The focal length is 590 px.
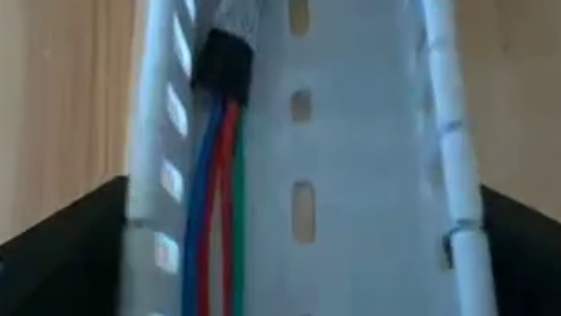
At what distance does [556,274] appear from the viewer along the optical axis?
0.251 ft

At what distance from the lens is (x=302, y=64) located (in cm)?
14.1

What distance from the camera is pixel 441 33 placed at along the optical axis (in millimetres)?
106

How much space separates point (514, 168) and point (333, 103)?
4.4 centimetres

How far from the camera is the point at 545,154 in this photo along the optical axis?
0.464ft

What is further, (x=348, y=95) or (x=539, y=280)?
(x=348, y=95)

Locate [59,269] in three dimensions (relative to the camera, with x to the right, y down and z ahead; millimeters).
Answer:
(-26, 13, 70)

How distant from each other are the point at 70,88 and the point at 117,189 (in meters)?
0.060

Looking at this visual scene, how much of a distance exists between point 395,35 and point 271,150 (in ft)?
0.134

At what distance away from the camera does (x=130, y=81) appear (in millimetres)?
146

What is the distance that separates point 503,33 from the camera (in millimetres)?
149

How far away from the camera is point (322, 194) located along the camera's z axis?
0.434 ft

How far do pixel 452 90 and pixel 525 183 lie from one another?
0.049 metres

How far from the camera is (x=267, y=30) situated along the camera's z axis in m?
0.143

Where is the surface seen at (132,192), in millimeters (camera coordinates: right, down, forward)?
(-24, 5, 94)

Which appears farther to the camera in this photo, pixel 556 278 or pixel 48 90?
pixel 48 90

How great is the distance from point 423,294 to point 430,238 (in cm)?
1.2

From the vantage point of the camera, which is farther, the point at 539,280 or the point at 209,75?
the point at 209,75

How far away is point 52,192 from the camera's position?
0.461 ft

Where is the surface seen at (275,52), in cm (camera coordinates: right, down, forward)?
(-0.1, -2.6, 14.2)

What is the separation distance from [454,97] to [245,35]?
2.08 inches
